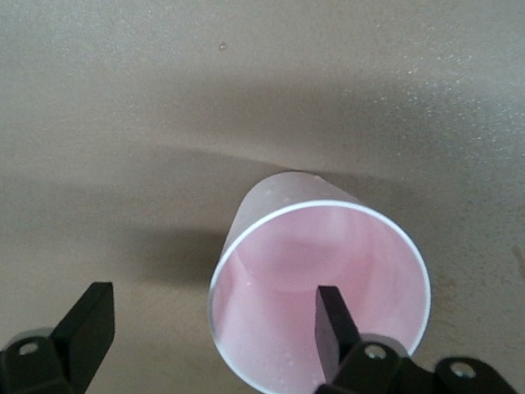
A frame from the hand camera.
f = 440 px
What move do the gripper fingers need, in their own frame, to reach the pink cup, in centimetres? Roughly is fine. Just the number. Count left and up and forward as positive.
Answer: (-4, 1, 6)
